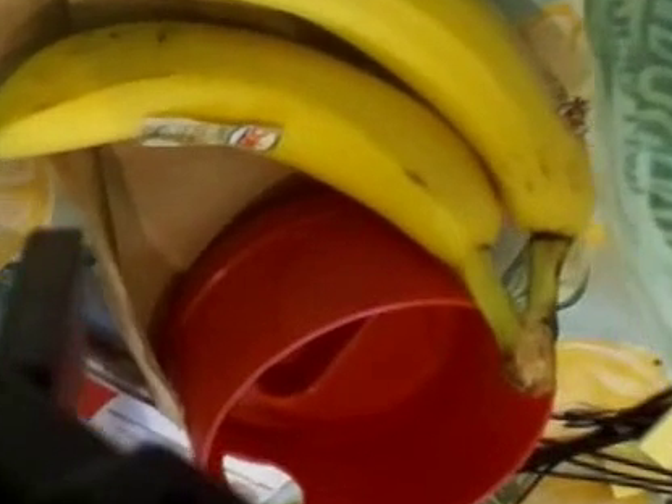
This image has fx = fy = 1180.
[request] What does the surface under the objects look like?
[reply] Pale with a yellow fruit-like print
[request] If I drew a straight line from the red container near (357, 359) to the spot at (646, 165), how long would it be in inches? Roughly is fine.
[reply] 11 inches
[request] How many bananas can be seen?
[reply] Two
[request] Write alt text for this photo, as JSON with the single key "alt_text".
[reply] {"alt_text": "Yellow bananas joined at the stem, lying next to an open red plastic container."}
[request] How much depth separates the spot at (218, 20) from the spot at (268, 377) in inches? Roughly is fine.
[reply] 3 inches
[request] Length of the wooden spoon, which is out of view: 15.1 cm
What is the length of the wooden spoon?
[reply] The wooden spoon is 15.1 cm long.
